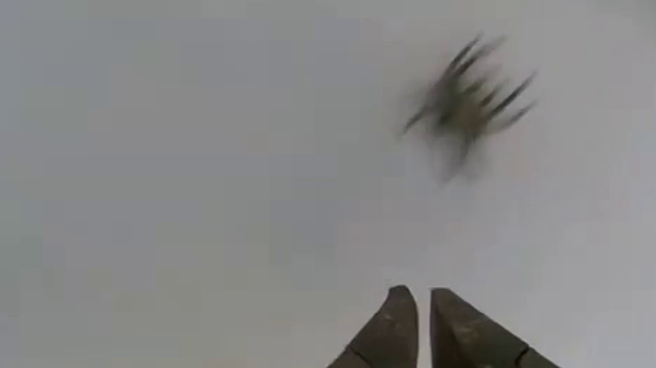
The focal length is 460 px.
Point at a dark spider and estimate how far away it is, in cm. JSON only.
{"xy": [462, 108], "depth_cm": 12.6}
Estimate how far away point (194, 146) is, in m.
0.114
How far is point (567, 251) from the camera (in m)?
0.143
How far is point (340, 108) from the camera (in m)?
0.119
